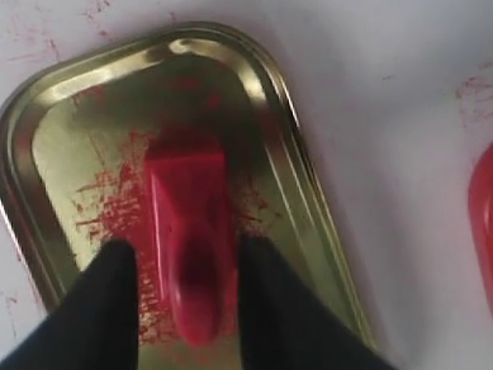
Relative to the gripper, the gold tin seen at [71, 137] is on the left.
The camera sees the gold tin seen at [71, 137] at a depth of 17.8 cm.
